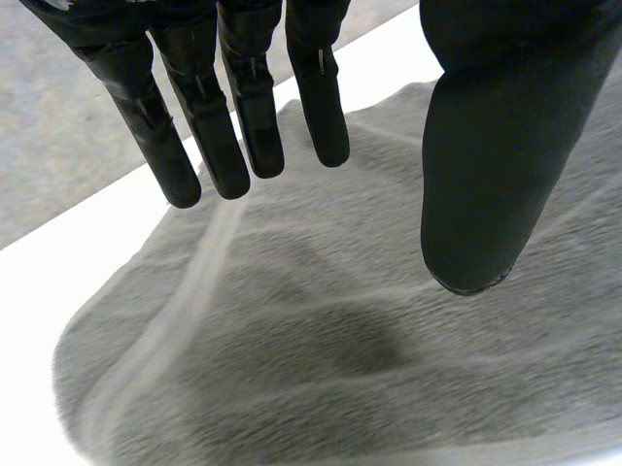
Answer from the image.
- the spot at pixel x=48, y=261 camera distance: 46cm.
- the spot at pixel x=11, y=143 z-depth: 54cm.
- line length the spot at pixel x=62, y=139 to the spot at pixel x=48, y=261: 21cm.
